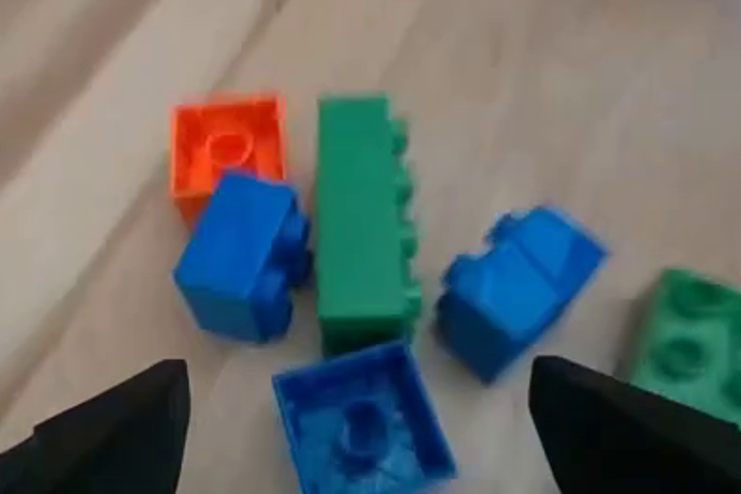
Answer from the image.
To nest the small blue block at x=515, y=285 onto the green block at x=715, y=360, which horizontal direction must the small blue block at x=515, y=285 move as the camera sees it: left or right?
Right.
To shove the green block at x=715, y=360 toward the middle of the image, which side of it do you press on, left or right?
Right.
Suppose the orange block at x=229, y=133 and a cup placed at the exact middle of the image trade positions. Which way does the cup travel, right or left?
Left.
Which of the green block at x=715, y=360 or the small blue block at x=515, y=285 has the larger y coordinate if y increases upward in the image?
The small blue block.
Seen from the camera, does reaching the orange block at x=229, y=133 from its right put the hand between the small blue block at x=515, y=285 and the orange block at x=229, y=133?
Yes.
